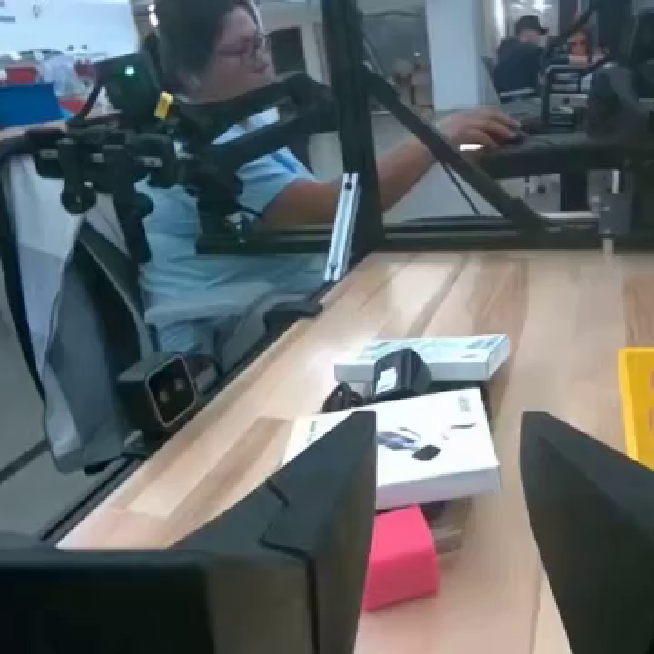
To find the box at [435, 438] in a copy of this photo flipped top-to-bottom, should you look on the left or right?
right
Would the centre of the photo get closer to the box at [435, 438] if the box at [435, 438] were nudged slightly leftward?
yes
